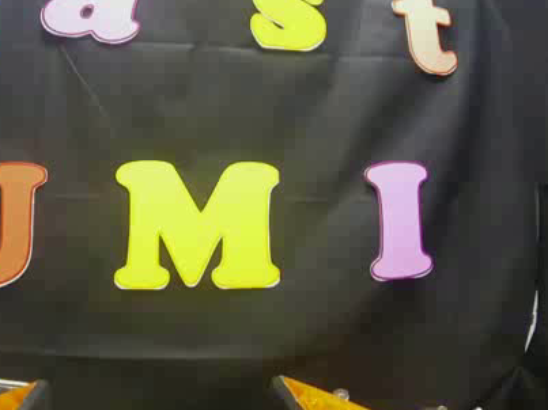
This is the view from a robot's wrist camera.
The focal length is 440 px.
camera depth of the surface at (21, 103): 74.6 centimeters
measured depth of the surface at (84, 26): 79.0 centimeters
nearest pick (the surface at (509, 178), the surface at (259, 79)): The surface at (259, 79)
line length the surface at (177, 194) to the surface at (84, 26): 46.2 centimeters
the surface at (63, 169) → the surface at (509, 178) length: 106.3 centimeters
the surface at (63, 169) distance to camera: 76.7 centimeters
